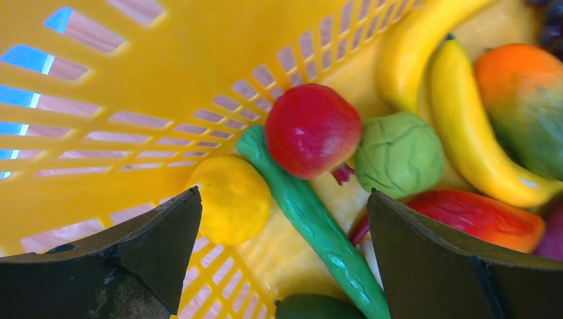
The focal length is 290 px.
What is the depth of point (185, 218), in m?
0.126
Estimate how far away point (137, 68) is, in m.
0.104
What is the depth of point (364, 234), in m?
0.260
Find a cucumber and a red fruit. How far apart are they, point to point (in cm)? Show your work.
Cucumber: at (301, 306), depth ≈ 24.8 cm
Red fruit: at (313, 123), depth ≈ 19.6 cm
Gap across the image ≈ 15.1 cm
Depth gap = 24.8 − 19.6 = 5.2 cm
Straight-line distance = √(gap across the image² + depth gap²) = √(15.1² + 5.2²) = 16.0 cm
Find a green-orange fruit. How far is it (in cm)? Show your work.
Position in the image: (518, 71)
Edges: (519, 44), (519, 163)
Apparent size = 163 − 44 = 119 px
Actual size ≈ 9.1 cm
Distance from the camera = focal length × actual size ÷ apparent size = 290 × 9.1 ÷ 119 = 22.2 cm
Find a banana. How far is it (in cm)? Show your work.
Position in the image: (481, 162)
Edges: (429, 68), (532, 206)
Apparent size = √((532 − 429)² + (206 − 68)²) = 172 px
Actual size ≈ 14.0 cm
Distance from the camera = focal length × actual size ÷ apparent size = 290 × 14.0 ÷ 172 = 23.6 cm
